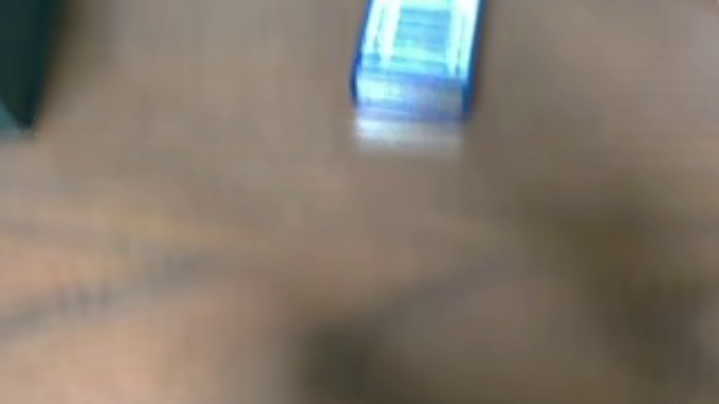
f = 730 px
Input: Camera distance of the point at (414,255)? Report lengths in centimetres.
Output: 23.1 cm
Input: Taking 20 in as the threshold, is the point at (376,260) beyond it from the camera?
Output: nope
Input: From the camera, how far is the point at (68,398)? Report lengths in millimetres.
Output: 209 mm
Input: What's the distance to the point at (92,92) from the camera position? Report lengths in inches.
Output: 10.2 in
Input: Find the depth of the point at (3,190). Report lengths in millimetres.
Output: 240 mm
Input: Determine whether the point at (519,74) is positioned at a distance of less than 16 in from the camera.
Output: yep
